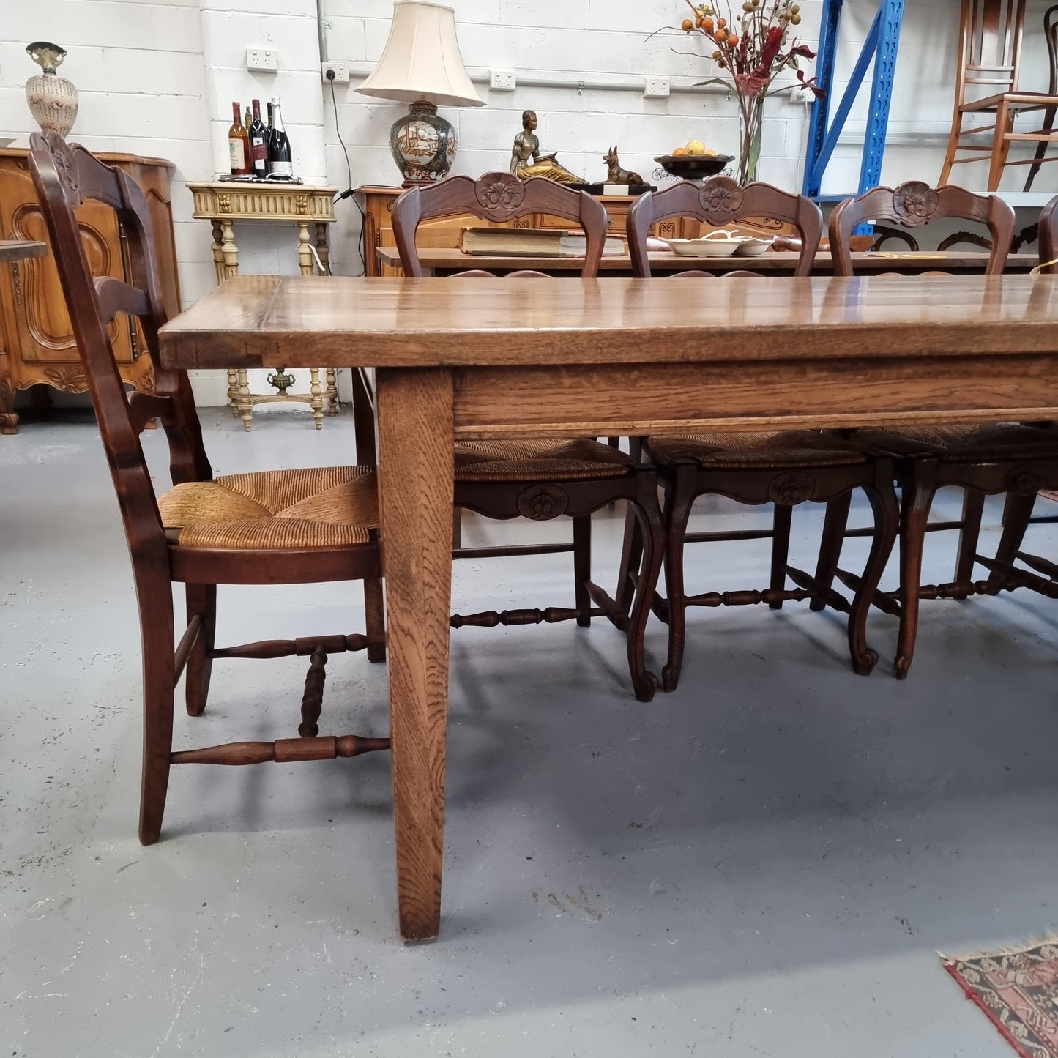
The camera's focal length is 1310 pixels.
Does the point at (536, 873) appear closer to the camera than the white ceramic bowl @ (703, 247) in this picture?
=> yes
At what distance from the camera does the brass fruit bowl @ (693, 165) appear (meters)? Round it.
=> 4.4 metres
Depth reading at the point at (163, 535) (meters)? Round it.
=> 2.8 metres
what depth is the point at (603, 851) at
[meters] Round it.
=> 2.9 metres
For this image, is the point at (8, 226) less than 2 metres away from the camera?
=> no
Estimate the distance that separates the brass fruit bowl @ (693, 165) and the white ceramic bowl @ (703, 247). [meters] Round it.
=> 0.5 metres
